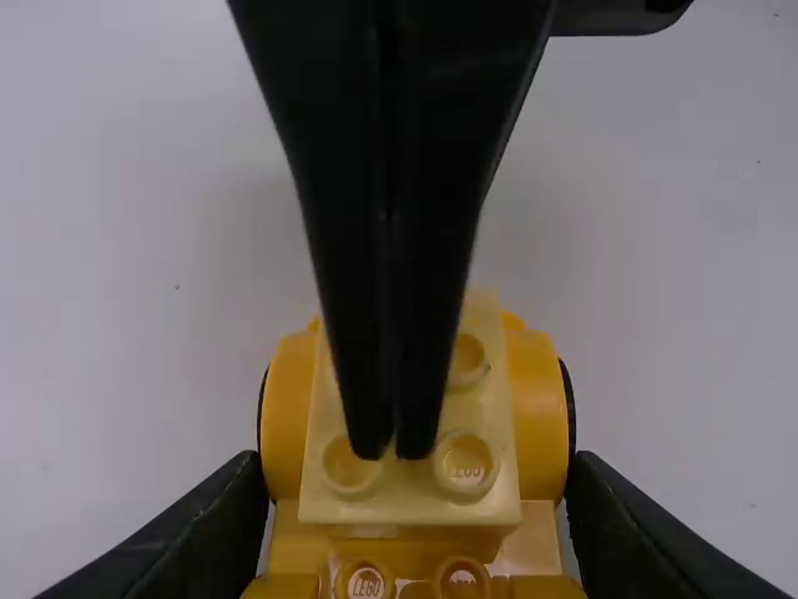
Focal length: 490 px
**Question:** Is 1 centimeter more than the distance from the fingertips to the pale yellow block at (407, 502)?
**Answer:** no

